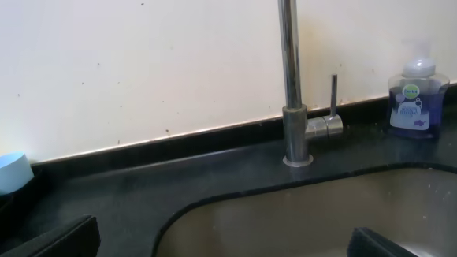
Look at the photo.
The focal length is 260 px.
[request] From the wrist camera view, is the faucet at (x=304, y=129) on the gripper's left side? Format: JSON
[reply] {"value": false}
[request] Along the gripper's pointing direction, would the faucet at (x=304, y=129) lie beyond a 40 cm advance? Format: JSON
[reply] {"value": false}
